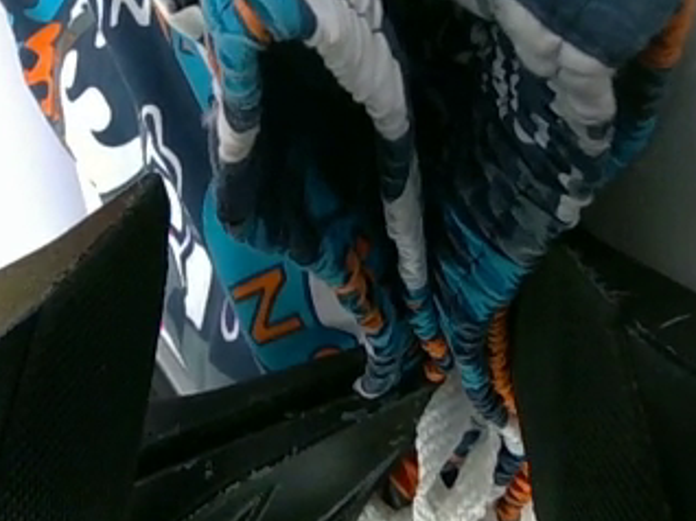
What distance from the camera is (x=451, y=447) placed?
16.4cm

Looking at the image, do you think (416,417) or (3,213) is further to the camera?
(3,213)

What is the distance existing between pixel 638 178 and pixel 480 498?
0.069 m

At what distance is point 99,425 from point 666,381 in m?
0.061

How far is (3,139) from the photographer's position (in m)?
0.764

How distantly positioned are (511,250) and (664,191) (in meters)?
0.030

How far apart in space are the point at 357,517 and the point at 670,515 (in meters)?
0.116

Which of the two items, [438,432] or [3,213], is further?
[3,213]

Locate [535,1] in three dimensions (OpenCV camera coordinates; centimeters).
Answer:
(2.1, -2.9, 9.1)

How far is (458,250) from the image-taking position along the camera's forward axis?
123 mm

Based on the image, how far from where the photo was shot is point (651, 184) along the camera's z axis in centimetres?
12.8

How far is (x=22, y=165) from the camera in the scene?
2.547ft

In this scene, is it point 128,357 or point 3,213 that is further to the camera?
point 3,213

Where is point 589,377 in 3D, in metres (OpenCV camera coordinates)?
(0.024, 0.011, 0.087)

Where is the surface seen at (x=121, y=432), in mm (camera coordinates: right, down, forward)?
(-28, 21, 108)

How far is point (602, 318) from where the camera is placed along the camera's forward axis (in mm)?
96

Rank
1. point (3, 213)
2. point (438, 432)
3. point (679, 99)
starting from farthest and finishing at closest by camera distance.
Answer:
point (3, 213), point (438, 432), point (679, 99)

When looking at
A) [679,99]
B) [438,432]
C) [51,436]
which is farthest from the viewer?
[438,432]

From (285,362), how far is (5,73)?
2.155 feet

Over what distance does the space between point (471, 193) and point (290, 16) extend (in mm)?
36

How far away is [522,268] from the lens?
115mm

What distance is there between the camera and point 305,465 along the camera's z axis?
0.161 metres

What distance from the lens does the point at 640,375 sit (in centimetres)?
9.0
